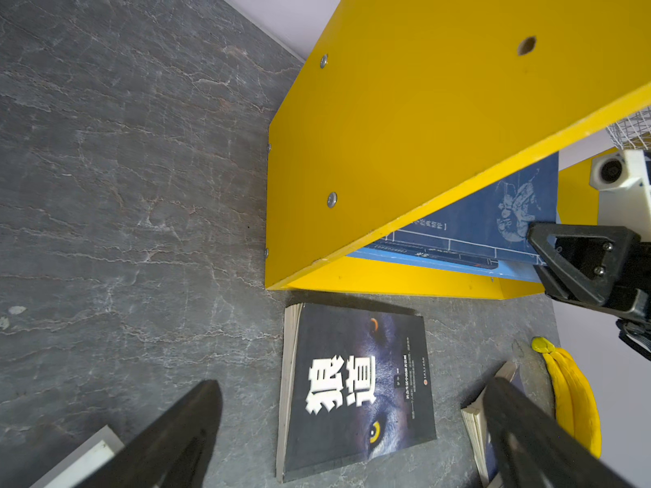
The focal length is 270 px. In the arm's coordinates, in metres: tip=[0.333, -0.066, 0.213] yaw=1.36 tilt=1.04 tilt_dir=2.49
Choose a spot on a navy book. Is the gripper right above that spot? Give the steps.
Navy book: pixel (474, 232)
Going straight down, the gripper lands at: (210, 386)
Error right in the image ≈ 0.135 m
Error up in the image ≈ 0.101 m
Image right, in the arm's axes = (cos(yaw), sin(yaw)) = (cos(1.36), sin(1.36)) = (0.209, 0.978)
Image up, in the arm's axes = (-sin(yaw), cos(yaw)) = (-0.978, 0.209)
Move = error right × image right + error up × image up = 0.135 × (0.209, 0.978) + 0.101 × (-0.978, 0.209) = (-0.071, 0.153) m
New position = tip + move = (0.333, -0.066) + (-0.071, 0.153) = (0.262, 0.087) m
Length of the move = √((-0.071)² + 0.153²) = 0.169 m
Lined up (within 0.02 m)? 0.169 ≥ 0.02, so no
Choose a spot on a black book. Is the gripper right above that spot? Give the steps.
Black book: pixel (357, 412)
Going straight down, the gripper lands at: (210, 386)
Error right in the image ≈ 0.149 m
Error up in the image ≈ -0.027 m
Image right, in the arm's axes = (cos(yaw), sin(yaw)) = (cos(1.36), sin(1.36)) = (0.209, 0.978)
Image up, in the arm's axes = (-sin(yaw), cos(yaw)) = (-0.978, 0.209)
Move = error right × image right + error up × image up = 0.149 × (0.209, 0.978) + (-0.027) × (-0.978, 0.209) = (0.058, 0.140) m
New position = tip + move = (0.333, -0.066) + (0.058, 0.140) = (0.391, 0.074) m
Length of the move = √(0.058² + 0.140²) = 0.152 m
Lined up (within 0.02 m)? 0.152 ≥ 0.02, so no
